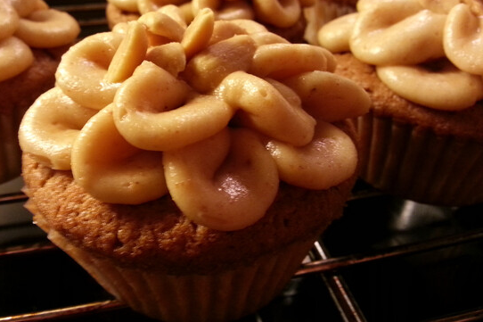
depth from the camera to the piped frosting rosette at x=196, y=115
16.7 cm
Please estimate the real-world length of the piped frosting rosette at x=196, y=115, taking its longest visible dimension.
7.2 cm
